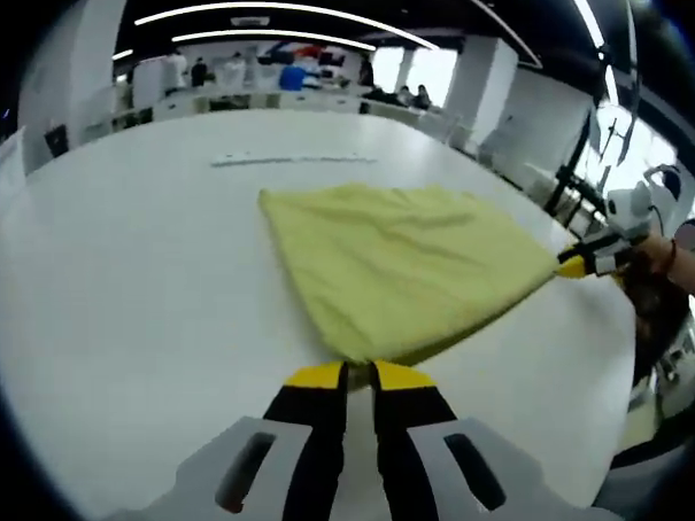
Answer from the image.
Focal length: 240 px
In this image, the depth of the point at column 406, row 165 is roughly 434 mm.
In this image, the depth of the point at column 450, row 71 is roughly 3563 mm.
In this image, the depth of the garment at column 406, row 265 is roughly 196 mm.
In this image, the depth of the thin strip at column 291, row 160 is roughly 352 mm.
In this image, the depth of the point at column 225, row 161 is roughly 315 mm.
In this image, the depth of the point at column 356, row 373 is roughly 125 mm.
